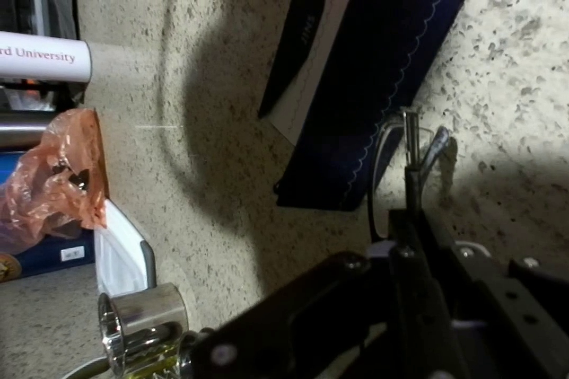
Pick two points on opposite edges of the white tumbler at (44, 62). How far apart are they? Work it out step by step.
Physical span ≈ 7.3 cm
Endpoints: (44, 80), (46, 36)
Apparent span = √((46 − 44)² + (80 − 36)²) = 44 px
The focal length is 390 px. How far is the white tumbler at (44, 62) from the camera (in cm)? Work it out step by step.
Distance from the camera = focal length × physical span ÷ apparent span = 390 × 7.3 ÷ 44 = 64.7 cm
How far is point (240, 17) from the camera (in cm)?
34.3
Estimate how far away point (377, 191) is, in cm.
25.2
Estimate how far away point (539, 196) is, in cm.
18.3
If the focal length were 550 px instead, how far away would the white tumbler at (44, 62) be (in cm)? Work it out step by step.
Distance from the camera = focal length × physical span ÷ apparent span = 550 × 7.3 ÷ 44 = 91.2 cm
